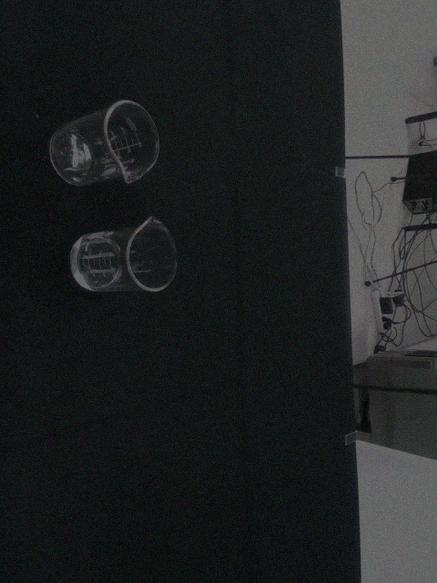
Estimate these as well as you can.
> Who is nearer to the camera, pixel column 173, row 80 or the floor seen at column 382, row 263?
pixel column 173, row 80
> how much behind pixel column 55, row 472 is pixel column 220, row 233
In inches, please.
8.0 in
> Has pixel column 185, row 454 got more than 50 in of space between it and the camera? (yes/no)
no
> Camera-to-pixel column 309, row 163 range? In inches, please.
37.6 in
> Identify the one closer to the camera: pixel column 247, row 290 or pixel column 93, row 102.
pixel column 93, row 102
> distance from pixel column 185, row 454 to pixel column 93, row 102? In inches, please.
17.1 in
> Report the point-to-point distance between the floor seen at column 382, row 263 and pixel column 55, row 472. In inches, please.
92.0 in
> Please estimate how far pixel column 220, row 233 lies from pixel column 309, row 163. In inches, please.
10.9 in
